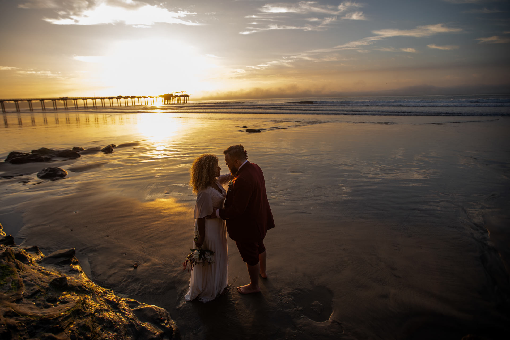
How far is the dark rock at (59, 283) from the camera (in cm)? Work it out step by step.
Endpoints: (49, 283), (67, 283)
True size ≈ 18.4 cm
Apparent size = 67 - 49 = 18 px
Focal length ≈ 260 px
Distance = focal length × true size / apparent size = 260 × 18.4 / 18 = 265.8 cm
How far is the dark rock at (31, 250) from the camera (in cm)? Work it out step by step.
Endpoints: (19, 247), (38, 247)
True size ≈ 30.6 cm
Apparent size = 38 - 19 = 19 px
Distance = focal length × true size / apparent size = 260 × 30.6 / 19 = 418.7 cm
